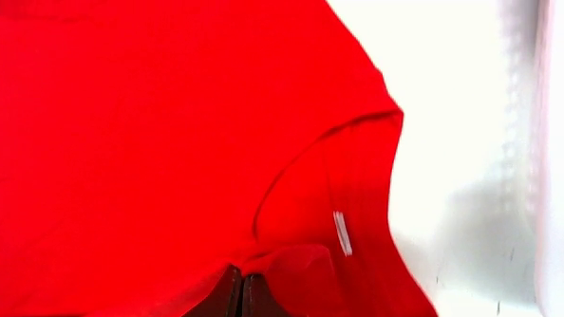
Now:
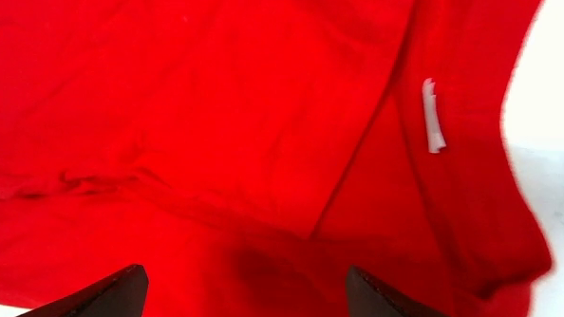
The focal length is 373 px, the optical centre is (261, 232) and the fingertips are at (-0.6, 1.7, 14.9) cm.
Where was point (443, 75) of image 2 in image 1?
[344, 203]
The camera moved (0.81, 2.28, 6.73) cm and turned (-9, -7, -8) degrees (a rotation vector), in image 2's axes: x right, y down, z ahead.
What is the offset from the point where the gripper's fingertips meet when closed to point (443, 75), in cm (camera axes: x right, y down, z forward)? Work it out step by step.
Same point in image 1: (344, 203)
Lens distortion: small
With the camera's turn undone = (344, 203) rotated by (9, 7, 8) degrees = (404, 157)
Parallax in y = 157 - 75 = 82 px
Pixels from centre = 157 - 232 = -75 px
Depth = (focal length * move down - pixels from centre * move ahead) / parallax = (373 * 2.28 - (-75) * 6.73) / 82 = (850.44 - (-504.75)) / 82 = 1355.19 / 82 = 16.5 cm
Right of the camera ≈ 8.2 cm
Down from the camera ≈ -7.1 cm
Offset = (right, down, depth) - fingertips = (8.2, -7.1, 16.5) - (-0.6, 1.7, 14.9) = (8.8, -8.8, 1.6) cm
Between the fingers? no
